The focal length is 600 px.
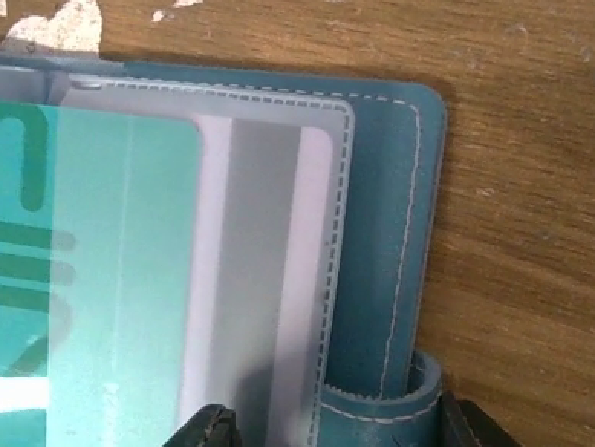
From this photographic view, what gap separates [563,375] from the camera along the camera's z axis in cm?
8.7

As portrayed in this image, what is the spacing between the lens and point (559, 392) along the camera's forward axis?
88 mm

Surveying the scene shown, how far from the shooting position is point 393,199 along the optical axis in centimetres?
9.0

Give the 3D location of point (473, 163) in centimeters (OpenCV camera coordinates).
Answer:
(2.7, -0.9, 9.0)

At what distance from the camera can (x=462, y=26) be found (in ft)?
0.291

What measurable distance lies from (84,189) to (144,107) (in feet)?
0.057

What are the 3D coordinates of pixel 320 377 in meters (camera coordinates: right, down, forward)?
(0.004, 0.024, 0.092)

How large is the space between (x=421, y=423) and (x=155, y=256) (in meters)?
0.050

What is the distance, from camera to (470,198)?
0.091 m

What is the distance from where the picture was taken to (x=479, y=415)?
0.084 meters

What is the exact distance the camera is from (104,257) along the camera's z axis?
4.06 inches

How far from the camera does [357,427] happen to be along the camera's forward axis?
88 millimetres

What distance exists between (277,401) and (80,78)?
0.065 m

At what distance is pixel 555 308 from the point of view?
0.087 meters

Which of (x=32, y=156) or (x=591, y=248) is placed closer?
(x=591, y=248)

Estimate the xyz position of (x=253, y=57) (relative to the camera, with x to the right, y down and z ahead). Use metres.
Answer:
(-0.007, -0.028, 0.103)

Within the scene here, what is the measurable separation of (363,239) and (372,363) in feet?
0.064

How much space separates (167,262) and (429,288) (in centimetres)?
4.2

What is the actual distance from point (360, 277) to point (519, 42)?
0.042m
